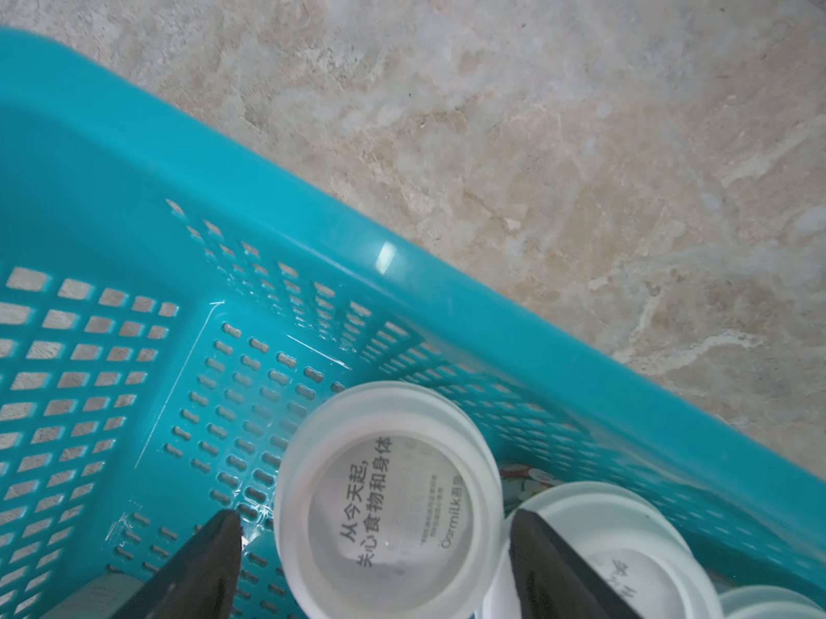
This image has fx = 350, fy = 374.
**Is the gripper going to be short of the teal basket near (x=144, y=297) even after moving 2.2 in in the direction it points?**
yep

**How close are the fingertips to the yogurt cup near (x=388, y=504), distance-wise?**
0.007 m

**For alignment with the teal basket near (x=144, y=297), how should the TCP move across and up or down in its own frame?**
left: 0.102 m; up: 0.031 m

